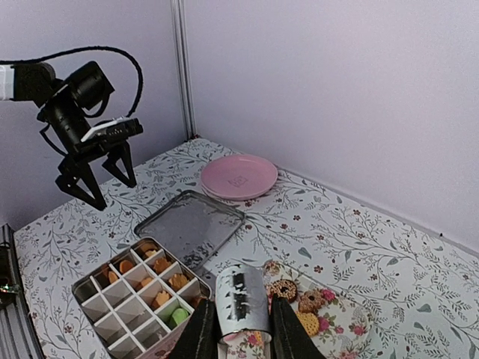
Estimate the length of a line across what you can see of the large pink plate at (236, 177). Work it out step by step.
Physical size ≈ 19.8 cm
Opposite edges: (200, 177), (277, 177)
Size in pixels = 277 - 200 = 77 px
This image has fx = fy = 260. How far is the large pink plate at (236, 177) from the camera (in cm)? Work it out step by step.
Depth = focal length × physical size / size in pixels = 260 × 19.8 / 77 = 66.9 cm
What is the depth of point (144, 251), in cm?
43.8
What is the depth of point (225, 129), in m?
0.831
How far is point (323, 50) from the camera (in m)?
0.498
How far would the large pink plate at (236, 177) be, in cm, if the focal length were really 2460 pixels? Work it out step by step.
Depth = focal length × physical size / size in pixels = 2460 × 19.8 / 77 = 632.6 cm
